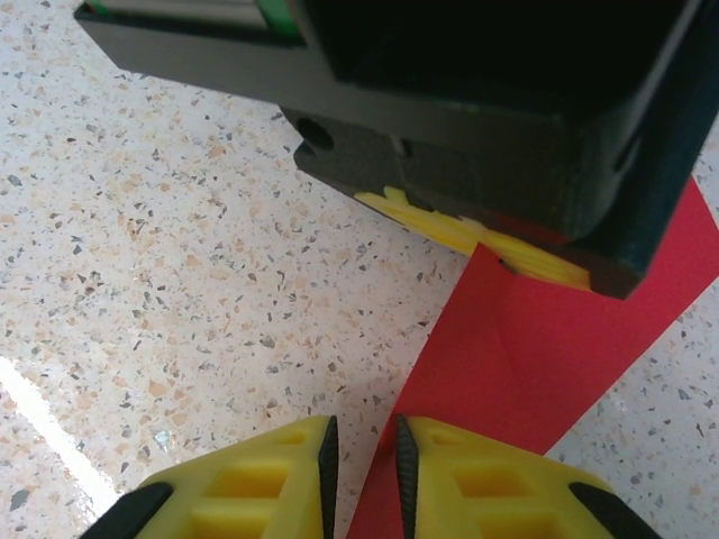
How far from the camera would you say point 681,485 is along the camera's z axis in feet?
0.461

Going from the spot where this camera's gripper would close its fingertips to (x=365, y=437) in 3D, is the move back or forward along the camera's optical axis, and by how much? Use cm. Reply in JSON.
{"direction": "forward", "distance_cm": 3.6}

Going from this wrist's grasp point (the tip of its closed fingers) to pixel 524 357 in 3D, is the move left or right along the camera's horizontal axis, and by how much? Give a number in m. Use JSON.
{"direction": "right", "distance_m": 0.047}

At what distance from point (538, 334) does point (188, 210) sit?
0.375 ft

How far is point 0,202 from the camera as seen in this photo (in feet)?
0.425

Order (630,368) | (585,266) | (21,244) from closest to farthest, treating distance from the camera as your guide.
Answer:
(585,266), (21,244), (630,368)

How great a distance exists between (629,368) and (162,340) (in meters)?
0.151

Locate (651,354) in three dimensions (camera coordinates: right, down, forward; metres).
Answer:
(0.100, 0.028, 0.151)

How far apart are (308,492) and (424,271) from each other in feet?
0.310

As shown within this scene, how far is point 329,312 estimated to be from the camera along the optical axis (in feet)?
0.449

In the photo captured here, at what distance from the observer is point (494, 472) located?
6.9cm

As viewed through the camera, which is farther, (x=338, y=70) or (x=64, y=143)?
(x=64, y=143)

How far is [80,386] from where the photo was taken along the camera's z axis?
0.396 ft

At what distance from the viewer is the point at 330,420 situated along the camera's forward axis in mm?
86

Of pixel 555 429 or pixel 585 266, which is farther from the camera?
pixel 555 429

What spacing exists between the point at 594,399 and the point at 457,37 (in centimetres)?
13.8

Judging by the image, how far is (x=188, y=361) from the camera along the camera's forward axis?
12.7 cm

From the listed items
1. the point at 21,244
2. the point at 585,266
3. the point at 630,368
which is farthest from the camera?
the point at 630,368

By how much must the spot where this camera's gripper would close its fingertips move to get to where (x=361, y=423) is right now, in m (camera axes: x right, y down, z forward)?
(-0.001, 0.010, 0.037)

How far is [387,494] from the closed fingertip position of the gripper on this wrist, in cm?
3.8

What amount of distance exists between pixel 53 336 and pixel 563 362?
0.150 meters

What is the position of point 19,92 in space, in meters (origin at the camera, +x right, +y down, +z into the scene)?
(-0.109, -0.058, 0.139)

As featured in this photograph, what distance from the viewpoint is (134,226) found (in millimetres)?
134

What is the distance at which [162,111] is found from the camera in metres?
0.145

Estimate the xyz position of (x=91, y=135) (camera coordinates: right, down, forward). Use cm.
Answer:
(-8.6, -4.4, 13.9)

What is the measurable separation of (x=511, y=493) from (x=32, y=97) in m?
0.173

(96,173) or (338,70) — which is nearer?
(338,70)
